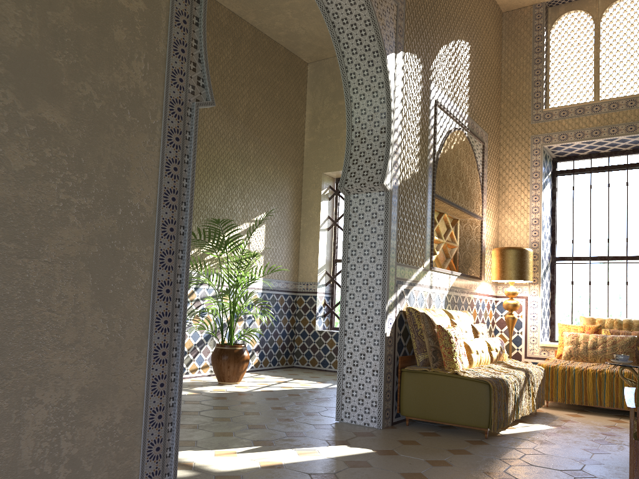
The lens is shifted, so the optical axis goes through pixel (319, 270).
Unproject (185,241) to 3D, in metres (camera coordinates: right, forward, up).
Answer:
(-1.06, 4.35, 0.23)

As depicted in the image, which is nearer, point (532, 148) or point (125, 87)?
point (125, 87)

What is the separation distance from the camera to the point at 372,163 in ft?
24.3

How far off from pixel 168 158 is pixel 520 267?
765 centimetres

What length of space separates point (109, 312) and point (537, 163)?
9.68 meters

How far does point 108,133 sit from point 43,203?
701 millimetres

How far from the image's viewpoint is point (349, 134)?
25.2 ft

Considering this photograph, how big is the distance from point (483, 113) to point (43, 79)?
8.92 metres

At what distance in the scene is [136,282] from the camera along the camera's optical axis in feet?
13.1

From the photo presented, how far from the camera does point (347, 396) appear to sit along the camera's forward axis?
291 inches

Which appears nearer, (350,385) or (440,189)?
(350,385)

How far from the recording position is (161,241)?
13.7 ft

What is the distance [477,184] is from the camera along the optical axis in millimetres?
10326

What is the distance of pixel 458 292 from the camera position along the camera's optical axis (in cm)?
947

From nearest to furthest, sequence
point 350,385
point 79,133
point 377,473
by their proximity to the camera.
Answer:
point 79,133, point 377,473, point 350,385

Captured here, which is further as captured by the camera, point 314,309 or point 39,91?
point 314,309

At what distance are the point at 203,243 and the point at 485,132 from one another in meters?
6.07

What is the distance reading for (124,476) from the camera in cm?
389

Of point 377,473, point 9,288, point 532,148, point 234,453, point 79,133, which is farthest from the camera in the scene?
point 532,148

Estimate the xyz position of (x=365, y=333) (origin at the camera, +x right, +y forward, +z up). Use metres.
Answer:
(0.62, 7.31, -0.83)

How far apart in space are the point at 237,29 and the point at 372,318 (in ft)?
27.2

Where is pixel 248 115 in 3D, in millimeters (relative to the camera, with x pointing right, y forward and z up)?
(-1622, 12655, 3544)

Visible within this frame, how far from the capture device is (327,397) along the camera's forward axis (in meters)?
9.46
